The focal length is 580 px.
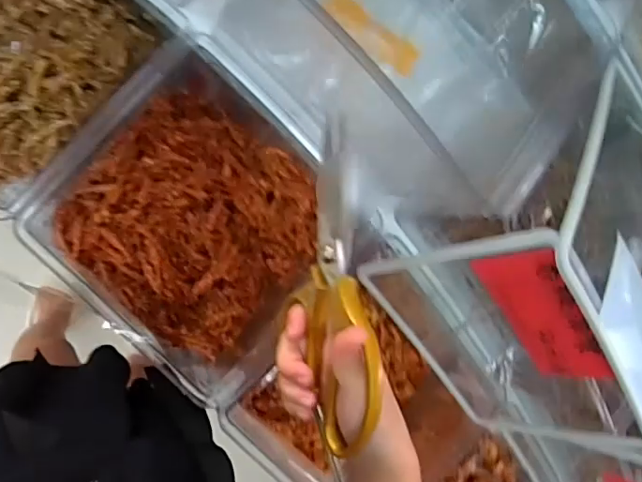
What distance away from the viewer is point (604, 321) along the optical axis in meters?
0.45

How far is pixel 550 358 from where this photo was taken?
0.54m

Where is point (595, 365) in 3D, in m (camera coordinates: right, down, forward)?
(0.280, 0.103, 0.518)

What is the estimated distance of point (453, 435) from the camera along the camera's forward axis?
86.4 cm

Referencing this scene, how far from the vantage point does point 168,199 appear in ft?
1.97

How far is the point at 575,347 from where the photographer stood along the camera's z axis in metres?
0.51

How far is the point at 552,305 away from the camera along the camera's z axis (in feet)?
1.61

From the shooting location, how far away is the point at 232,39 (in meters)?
0.60

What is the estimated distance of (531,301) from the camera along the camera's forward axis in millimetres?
510

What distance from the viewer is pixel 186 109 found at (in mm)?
668
